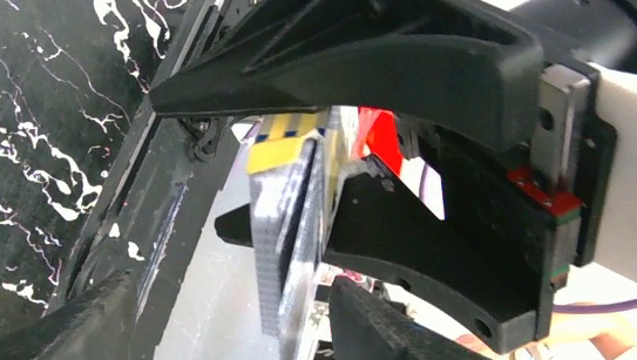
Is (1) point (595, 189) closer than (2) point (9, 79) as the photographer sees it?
Yes

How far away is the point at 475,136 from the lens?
11.9cm

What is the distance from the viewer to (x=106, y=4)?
378 millimetres

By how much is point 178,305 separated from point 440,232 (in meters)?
0.372

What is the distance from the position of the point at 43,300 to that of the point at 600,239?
1.115 ft

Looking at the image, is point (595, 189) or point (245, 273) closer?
point (595, 189)

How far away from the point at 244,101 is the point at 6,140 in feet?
0.759

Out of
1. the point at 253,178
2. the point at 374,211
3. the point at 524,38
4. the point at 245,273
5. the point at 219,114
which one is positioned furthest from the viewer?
the point at 245,273

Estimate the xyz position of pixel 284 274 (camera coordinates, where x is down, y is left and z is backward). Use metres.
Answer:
(0.025, 0.009, -0.132)

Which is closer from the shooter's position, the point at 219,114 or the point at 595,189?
the point at 595,189

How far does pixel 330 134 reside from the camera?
0.499ft

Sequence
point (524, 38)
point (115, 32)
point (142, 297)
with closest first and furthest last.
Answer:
1. point (524, 38)
2. point (115, 32)
3. point (142, 297)

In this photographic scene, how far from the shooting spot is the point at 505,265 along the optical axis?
0.168m

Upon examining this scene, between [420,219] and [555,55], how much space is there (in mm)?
80

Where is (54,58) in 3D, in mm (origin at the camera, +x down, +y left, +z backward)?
(-86, 184, -336)

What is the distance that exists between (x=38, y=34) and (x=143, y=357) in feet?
0.959

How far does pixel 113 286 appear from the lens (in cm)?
11.8

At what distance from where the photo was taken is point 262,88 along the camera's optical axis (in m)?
0.149

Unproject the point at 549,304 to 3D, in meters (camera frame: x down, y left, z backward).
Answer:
(0.038, -0.069, -0.162)

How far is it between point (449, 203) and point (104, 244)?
0.309 m

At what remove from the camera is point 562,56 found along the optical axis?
0.425 feet

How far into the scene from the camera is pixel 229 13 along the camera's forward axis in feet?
1.760

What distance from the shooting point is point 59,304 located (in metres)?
0.350
